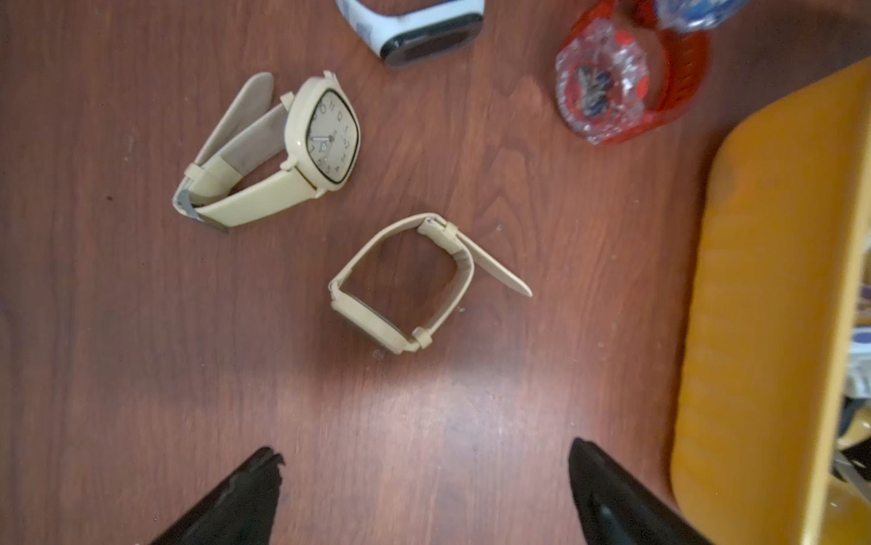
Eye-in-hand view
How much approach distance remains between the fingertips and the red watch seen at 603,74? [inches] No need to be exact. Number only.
3

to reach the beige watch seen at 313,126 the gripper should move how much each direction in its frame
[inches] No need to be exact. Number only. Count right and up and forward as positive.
[-2, 3, 2]

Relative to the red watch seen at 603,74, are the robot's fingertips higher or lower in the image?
lower

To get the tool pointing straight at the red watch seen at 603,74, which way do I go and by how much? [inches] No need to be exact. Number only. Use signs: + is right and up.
[3, 4]

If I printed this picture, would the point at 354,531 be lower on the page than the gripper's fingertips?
yes

